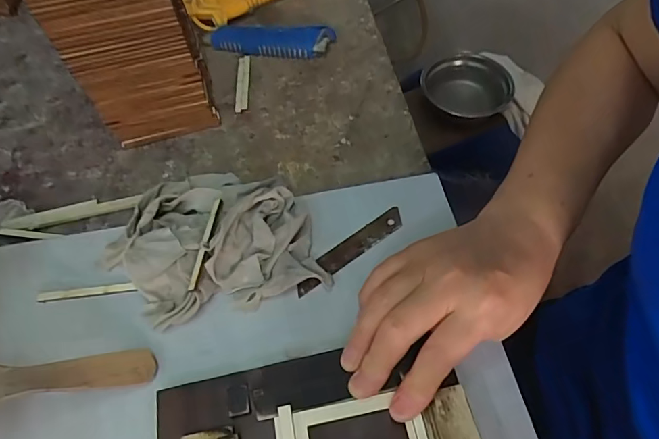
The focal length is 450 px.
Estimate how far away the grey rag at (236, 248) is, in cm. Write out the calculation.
Edges: (106, 266), (310, 217)
Physical size across the line of sight ≈ 16.2 cm
Size in pixels = √((310 - 106)² + (266 - 217)²) = 210 px
Depth = focal length · physical size / size in pixels = 450 · 16.2 / 210 = 34.7 cm
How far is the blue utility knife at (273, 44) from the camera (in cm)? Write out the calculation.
Edges: (209, 39), (335, 40)
Physical size across the line of sight ≈ 13.7 cm
Size in pixels = √((335 - 209)² + (40 - 39)²) = 126 px
Depth = focal length · physical size / size in pixels = 450 · 13.7 / 126 = 48.9 cm
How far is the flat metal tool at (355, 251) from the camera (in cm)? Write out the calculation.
Edges: (297, 286), (400, 214)
Physical size across the line of sight ≈ 9.7 cm
Size in pixels = √((400 - 297)² + (286 - 214)²) = 126 px
Depth = focal length · physical size / size in pixels = 450 · 9.7 / 126 = 34.6 cm
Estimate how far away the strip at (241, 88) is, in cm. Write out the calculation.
Edges: (244, 56), (240, 113)
Physical size across the line of sight ≈ 6.0 cm
Size in pixels = √((244 - 240)² + (113 - 56)²) = 57 px
Depth = focal length · physical size / size in pixels = 450 · 6.0 / 57 = 47.4 cm
